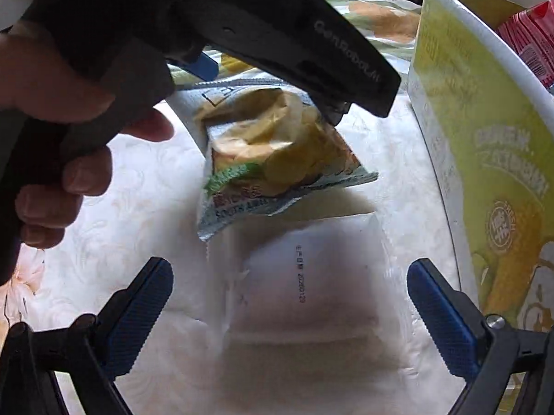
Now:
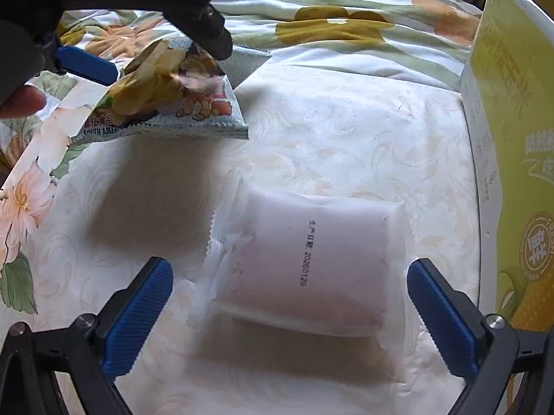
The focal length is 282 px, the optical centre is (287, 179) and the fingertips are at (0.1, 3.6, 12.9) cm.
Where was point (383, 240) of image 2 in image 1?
[363, 249]
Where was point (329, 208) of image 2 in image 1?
[310, 231]
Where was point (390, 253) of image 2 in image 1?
[372, 259]
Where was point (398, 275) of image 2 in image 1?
[383, 276]
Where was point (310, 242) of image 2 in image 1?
[300, 264]
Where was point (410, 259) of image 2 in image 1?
[390, 260]
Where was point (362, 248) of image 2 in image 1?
[346, 259]
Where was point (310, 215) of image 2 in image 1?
[295, 241]
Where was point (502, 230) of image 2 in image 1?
[467, 217]
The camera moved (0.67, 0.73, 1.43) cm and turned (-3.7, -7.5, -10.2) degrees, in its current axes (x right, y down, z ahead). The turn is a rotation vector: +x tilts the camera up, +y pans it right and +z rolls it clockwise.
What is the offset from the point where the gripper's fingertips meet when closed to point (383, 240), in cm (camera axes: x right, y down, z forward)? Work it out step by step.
Match in image 1: (363, 249)
Lens distortion: small
With the camera's turn undone = (363, 249) rotated by (3.7, 7.5, 10.2) degrees = (390, 248)
Parallax in y = 248 - 240 = 8 px, too small to triangulate
Estimated depth ≈ 11.2 cm
Right of the camera ≈ 4.1 cm
Down from the camera ≈ 2.6 cm
Offset = (right, down, depth) - fingertips = (4.1, 2.6, 11.2) - (0.1, 3.6, 12.9) = (4.0, -1.0, -1.7) cm
Between the fingers? maybe
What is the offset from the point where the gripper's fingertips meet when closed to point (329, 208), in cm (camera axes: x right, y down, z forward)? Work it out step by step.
Match in image 1: (310, 231)
Lens distortion: small
With the camera's turn undone = (310, 231) rotated by (3.7, 7.5, 10.2) degrees = (339, 220)
Parallax in y = 220 - 208 = 12 px
Pixels from centre = 220 - 179 = 41 px
Depth = (focal length * move down - pixels from centre * move ahead) / parallax = (282 * 0.73 - 41 * 1.43) / 12 = (205.86 - 58.63) / 12 = 147.23 / 12 = 12.3 cm
Right of the camera = (x - centre x) * depth / focal length = (329 - 287) * 12.3 / 282 = 1.8 cm
Down from the camera = (y - centre y) * depth / focal length = (208 - 179) * 12.3 / 282 = 1.3 cm
Offset = (right, down, depth) - fingertips = (1.8, 1.3, 12.3) - (0.1, 3.6, 12.9) = (1.7, -2.3, -0.6) cm
Between the fingers? no
